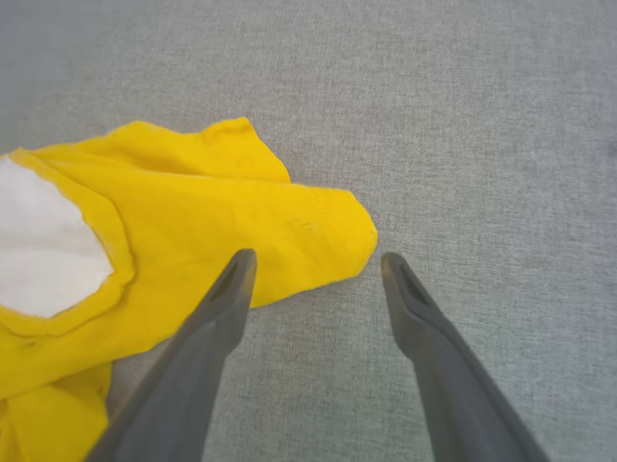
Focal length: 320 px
quick check: the point at (252, 129) or the point at (277, 230) closer to cam? Reply in plain English. -> Should be the point at (277, 230).
the depth at the point at (335, 199), in inches? Reply in plain English. -> It's 4.8 inches away.
need distance the point at (605, 276) to the point at (573, 237)
I need it in inches. Reply in plain English. -> roughly 0.7 inches
How far from the point at (281, 397) is the point at (517, 99), in inches? Reply in plain English. -> It's about 6.7 inches.
